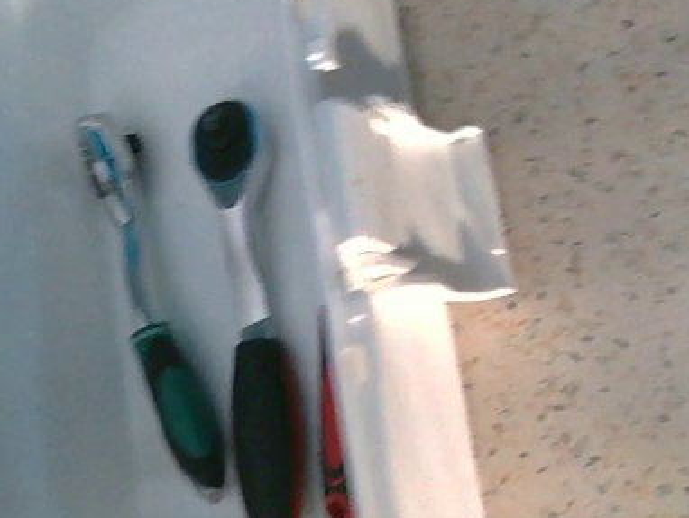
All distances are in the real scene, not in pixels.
Measure the straight-line distance from point 94,367 to point 403,210. Answer in a sentence.

The segment joining point 94,367 and point 403,210 has a length of 6.9 inches.

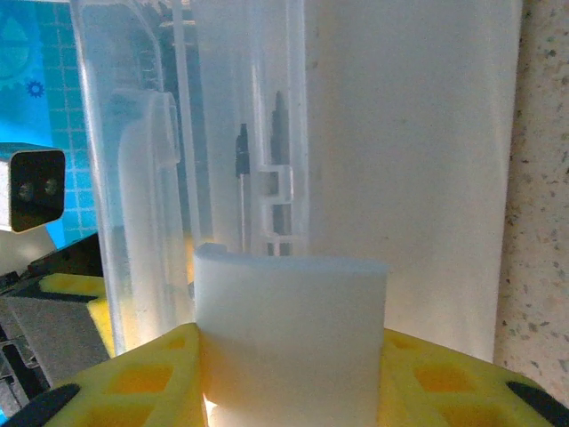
Measure the straight-line distance from point 226,313 to point 198,314. Answer in a sentence.

The segment joining point 226,313 and point 198,314 has a length of 0.3 inches.

